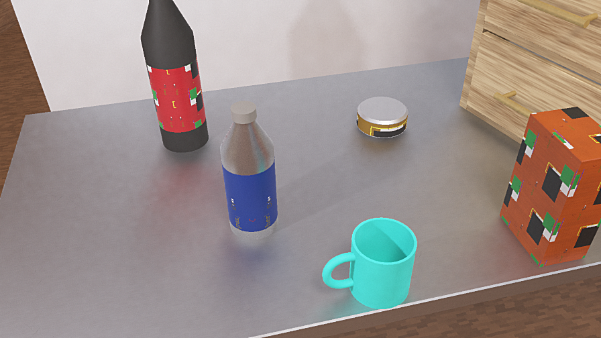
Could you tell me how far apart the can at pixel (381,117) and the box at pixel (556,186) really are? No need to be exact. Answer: Roughly 326 millimetres in a straight line.
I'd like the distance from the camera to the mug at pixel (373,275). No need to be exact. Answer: 580 millimetres from the camera.
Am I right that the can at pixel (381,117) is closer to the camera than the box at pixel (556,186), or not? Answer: No
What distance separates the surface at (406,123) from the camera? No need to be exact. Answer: Its depth is about 884 millimetres.
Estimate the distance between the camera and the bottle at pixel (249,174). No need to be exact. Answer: Close to 633 millimetres.
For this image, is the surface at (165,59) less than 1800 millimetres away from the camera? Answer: Yes
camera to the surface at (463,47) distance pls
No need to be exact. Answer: Maybe 1326 millimetres.
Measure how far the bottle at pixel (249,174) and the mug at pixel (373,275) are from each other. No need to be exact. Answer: My estimate is 187 millimetres.
